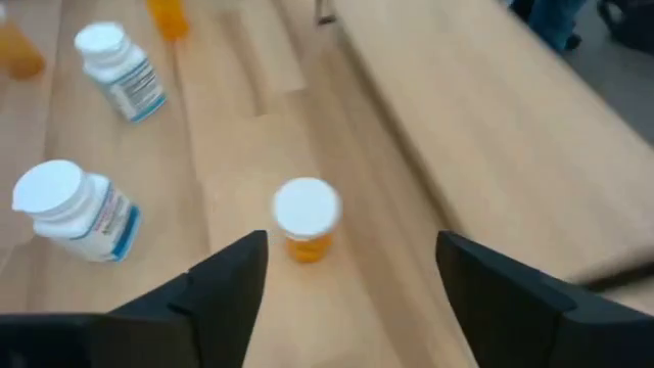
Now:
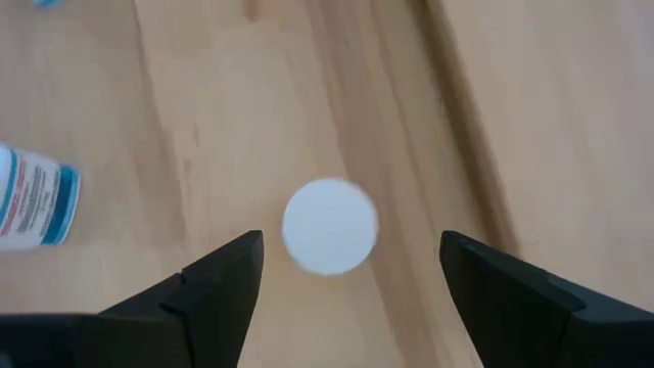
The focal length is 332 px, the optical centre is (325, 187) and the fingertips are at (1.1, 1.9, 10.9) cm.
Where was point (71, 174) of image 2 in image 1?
[136, 209]
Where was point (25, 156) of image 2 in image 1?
[115, 187]
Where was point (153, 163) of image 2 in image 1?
[190, 205]
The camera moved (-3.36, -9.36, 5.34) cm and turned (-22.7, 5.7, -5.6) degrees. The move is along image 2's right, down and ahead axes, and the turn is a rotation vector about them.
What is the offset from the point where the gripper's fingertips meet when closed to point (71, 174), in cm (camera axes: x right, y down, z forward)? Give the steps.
Same point in image 1: (136, 209)
Lens distortion: small
Corrected for the turn = (136, 209) rotated by (22.7, -5.7, 5.6) degrees = (79, 46)
Parallax in y = 46 − 174 = -128 px
Pixels from centre = 46 − 187 = -141 px
Depth = (focal length × move down − pixels from centre × move ahead) ÷ parallax = (332 × (-9.36) − (-141) × 5.34) ÷ (-128) = (-3107.52 − (-752.94)) ÷ (-128) = -2354.58 ÷ (-128) = 18.4 cm
Right of the camera ≈ -14.3 cm
Down from the camera ≈ -0.7 cm
From the fingertips = (right, down, depth) − fingertips = (-14.3, -0.7, 18.4) − (1.1, 1.9, 10.9) = (-15.4, -2.6, 7.5) cm
Between the fingers? no
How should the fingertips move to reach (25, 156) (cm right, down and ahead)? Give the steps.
Same point in image 1: (115, 187)
Lens distortion: small
Corrected for the turn = (115, 187) rotated by (22.7, -5.7, 5.6) degrees = (48, 15)
Parallax in y = 15 − 156 = -141 px
Pixels from centre = 15 − 187 = -172 px
Depth = (focal length × move down − pixels from centre × move ahead) ÷ parallax = (332 × (-9.36) − (-172) × 5.34) ÷ (-141) = (-3107.52 − (-918.48)) ÷ (-141) = -2189.04 ÷ (-141) = 15.5 cm
Right of the camera ≈ -14.2 cm
Down from the camera ≈ -1.4 cm
From the fingertips = (right, down, depth) − fingertips = (-14.2, -1.4, 15.5) − (1.1, 1.9, 10.9) = (-15.3, -3.3, 4.6) cm
Between the fingers? no
